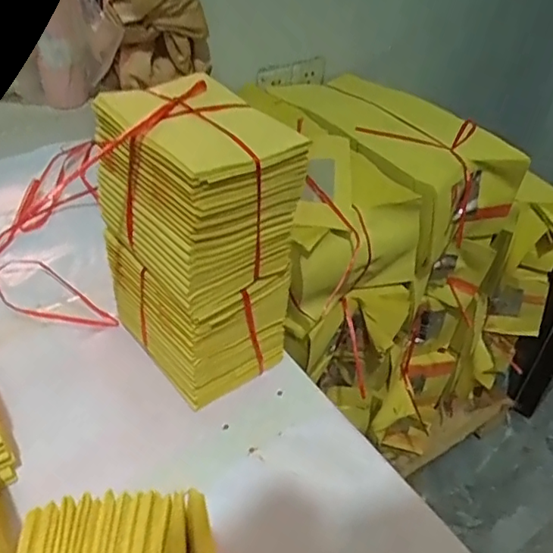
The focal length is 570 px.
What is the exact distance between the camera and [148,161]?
46.2 cm

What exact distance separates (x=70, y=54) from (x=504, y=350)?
1.152 meters

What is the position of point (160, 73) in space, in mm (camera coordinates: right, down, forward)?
(-205, -360, 1009)

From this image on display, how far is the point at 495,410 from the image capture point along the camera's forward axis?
1.652 metres

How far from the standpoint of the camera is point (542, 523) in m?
1.427

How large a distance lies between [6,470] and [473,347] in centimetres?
104.6

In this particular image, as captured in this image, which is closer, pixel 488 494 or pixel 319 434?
pixel 319 434

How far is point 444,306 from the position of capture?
116.6cm

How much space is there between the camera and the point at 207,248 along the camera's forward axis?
0.467 metres

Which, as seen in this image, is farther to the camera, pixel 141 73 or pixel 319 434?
pixel 141 73

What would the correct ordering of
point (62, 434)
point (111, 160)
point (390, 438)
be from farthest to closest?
point (390, 438) → point (62, 434) → point (111, 160)

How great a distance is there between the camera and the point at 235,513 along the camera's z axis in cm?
50.7

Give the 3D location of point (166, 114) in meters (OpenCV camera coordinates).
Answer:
(-0.092, -0.135, 0.472)

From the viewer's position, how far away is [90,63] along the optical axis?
957 mm

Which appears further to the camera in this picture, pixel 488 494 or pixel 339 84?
pixel 488 494

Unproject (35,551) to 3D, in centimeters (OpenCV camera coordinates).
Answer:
(-11.9, 13.6, 28.0)

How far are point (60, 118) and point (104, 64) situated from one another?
0.125 meters

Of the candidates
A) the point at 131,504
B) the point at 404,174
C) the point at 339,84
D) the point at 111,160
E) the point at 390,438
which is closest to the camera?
the point at 131,504

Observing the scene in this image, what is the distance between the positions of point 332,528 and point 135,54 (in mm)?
807

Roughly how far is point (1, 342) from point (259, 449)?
325 millimetres

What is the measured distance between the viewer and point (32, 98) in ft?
3.217

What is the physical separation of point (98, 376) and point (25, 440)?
0.315ft

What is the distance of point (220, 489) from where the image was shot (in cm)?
52.5
